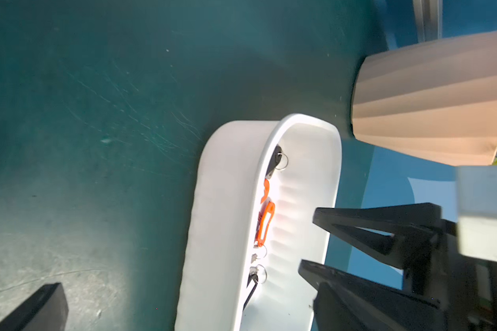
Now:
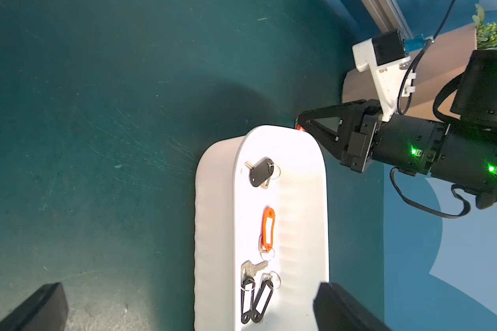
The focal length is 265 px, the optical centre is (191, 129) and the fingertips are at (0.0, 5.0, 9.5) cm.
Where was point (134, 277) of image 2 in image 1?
[112, 278]
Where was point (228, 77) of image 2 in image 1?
[251, 41]
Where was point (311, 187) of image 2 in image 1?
[321, 187]
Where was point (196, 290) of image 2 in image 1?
[182, 291]
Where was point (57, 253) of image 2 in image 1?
[12, 253]
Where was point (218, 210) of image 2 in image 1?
[228, 208]
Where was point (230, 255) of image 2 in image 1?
[237, 261]
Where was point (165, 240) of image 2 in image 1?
[154, 234]
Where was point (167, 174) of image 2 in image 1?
[167, 156]
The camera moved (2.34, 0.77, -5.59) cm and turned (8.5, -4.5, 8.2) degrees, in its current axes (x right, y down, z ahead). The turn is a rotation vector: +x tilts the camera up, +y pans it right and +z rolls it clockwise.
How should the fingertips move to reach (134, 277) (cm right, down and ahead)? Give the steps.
In image 1: (112, 278)
Lens distortion: small
Without the rotation = (112, 278) rotated by (-8.5, 4.5, -8.2) degrees = (154, 341)
Parallax in y = 341 − 277 = 64 px
Pixels from centre = 341 − 129 = 212 px
Depth = (focal length × move down − pixels from centre × move ahead) / parallax = (265 × 0.77 − 212 × (-5.59)) / 64 = (204.05 − (-1185.08)) / 64 = 1389.13 / 64 = 21.7 cm
Right of the camera ≈ -4.7 cm
Down from the camera ≈ 11.3 cm
Offset = (right, down, depth) − fingertips = (-4.7, 11.3, 21.7) − (0.0, 5.0, 9.5) = (-4.7, 6.3, 12.2) cm
Between the fingers? no
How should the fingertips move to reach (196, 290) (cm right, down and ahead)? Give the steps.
In image 1: (182, 291)
Lens distortion: small
Without the rotation = (182, 291) rotated by (-8.5, 4.5, -8.2) degrees = (232, 350)
Parallax in y = 350 − 290 = 60 px
Pixels from centre = 350 − 129 = 221 px
Depth = (focal length × move down − pixels from centre × move ahead) / parallax = (265 × 0.77 − 221 × (-5.59)) / 60 = (204.05 − (-1235.39)) / 60 = 1439.44 / 60 = 24.0 cm
Right of the camera ≈ 0.5 cm
Down from the camera ≈ 13.6 cm
Offset = (right, down, depth) − fingertips = (0.5, 13.6, 24.0) − (0.0, 5.0, 9.5) = (0.5, 8.6, 14.5) cm
Between the fingers? no
